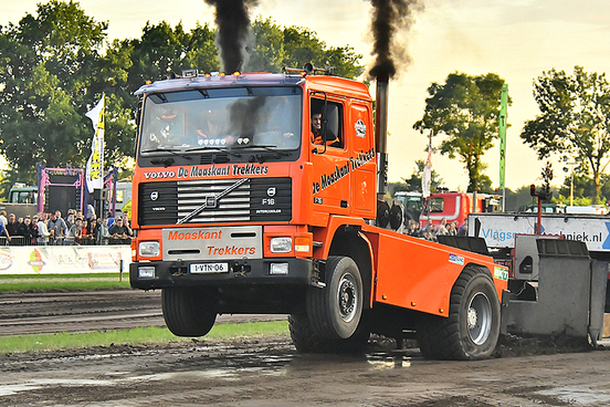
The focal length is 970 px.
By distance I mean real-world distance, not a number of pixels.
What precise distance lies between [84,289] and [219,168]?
53.1 ft

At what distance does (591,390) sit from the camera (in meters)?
10.1

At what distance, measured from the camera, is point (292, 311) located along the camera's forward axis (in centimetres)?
1168

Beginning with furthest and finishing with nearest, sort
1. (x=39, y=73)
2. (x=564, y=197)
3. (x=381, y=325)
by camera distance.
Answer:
1. (x=564, y=197)
2. (x=39, y=73)
3. (x=381, y=325)

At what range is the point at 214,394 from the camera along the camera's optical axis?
31.1 ft

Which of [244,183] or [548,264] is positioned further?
[548,264]

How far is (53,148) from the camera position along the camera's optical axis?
2219 inches

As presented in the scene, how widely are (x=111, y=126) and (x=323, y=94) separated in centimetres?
4750

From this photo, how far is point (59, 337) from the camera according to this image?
14887 mm

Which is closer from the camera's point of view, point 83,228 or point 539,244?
point 539,244

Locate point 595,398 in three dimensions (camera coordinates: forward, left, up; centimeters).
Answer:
(959, -288, -194)

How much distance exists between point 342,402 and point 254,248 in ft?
7.92

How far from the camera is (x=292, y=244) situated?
1077 centimetres

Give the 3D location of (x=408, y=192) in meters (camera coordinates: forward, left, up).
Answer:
(50.20, -5.34, 0.54)

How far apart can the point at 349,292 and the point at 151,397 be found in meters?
3.05

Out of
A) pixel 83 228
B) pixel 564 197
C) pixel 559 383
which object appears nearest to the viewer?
pixel 559 383

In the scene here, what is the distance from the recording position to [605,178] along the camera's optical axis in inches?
3071

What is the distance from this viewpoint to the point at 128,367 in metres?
11.6

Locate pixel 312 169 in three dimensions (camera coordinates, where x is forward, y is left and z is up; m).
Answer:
(10.90, -0.08, 0.38)

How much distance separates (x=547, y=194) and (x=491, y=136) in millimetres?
48270

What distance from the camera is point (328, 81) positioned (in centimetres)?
1160

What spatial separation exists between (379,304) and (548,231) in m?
4.78
